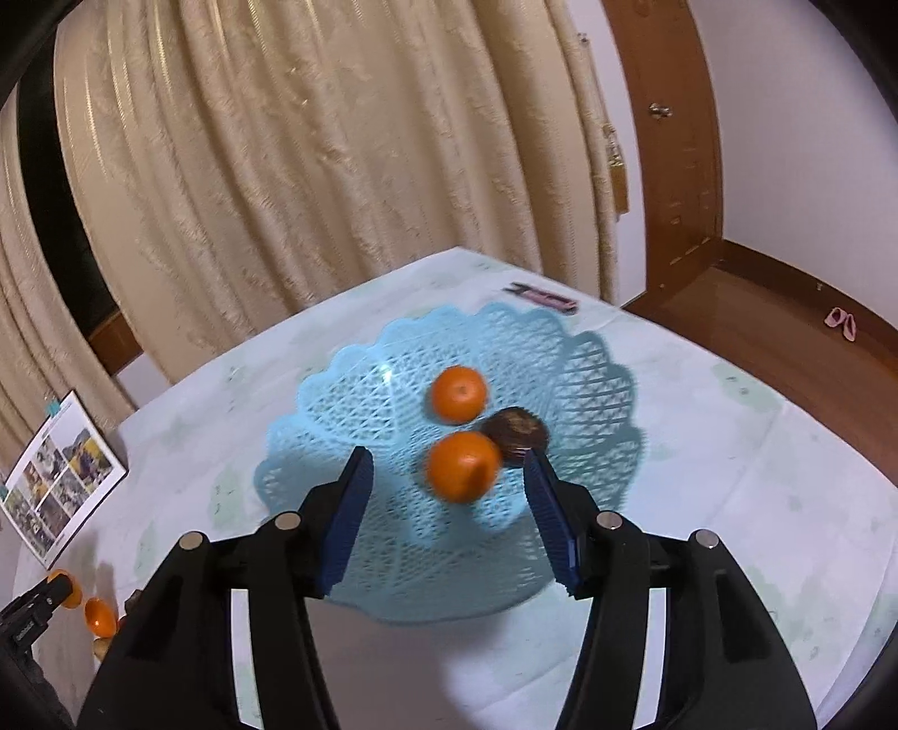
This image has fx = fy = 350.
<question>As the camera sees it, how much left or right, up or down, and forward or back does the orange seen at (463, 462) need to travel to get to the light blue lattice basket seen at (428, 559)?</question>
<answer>Left 1.8 centimetres / down 5.3 centimetres / back 0.6 centimetres</answer>
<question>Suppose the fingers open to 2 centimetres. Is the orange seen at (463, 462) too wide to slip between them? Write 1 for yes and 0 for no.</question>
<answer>1</answer>
